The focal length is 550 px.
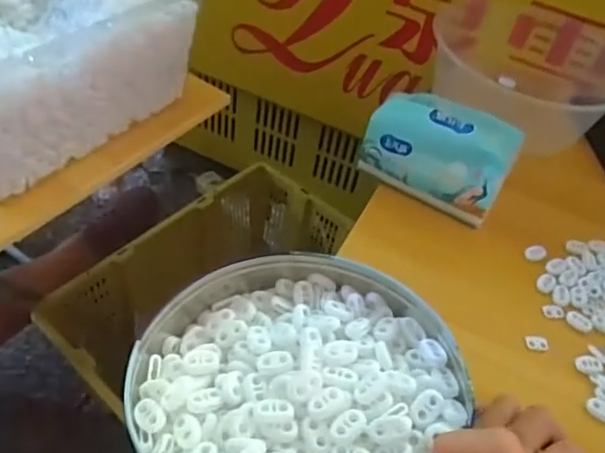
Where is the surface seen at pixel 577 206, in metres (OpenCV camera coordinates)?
(0.306, -0.022, 0.608)

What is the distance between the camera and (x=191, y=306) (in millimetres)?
390

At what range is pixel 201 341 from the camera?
0.361 m

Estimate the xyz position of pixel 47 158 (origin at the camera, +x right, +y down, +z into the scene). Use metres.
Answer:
(-0.236, -0.063, 0.506)

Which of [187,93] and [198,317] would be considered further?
[187,93]

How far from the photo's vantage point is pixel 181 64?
0.595 metres

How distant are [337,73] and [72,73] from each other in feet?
1.768

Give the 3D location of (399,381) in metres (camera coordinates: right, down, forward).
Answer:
(0.057, 0.091, 0.322)

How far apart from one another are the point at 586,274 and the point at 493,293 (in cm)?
9.5

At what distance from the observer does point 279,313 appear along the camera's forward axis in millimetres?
376

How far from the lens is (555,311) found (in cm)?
49.0

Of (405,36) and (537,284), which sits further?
(405,36)

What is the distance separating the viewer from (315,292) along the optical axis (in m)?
0.390

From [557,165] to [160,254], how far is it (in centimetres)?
58.7

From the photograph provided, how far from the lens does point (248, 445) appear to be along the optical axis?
29.7 cm

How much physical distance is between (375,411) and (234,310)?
0.115 metres

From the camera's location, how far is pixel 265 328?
355 millimetres

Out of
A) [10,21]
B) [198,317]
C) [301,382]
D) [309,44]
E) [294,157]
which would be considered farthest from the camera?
[294,157]

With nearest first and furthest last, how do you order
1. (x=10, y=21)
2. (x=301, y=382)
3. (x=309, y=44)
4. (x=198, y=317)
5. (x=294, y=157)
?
(x=301, y=382) → (x=198, y=317) → (x=10, y=21) → (x=309, y=44) → (x=294, y=157)

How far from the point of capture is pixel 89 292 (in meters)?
0.802

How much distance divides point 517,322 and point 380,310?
7.11 inches

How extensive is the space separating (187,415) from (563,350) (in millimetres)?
327

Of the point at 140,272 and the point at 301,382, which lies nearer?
the point at 301,382
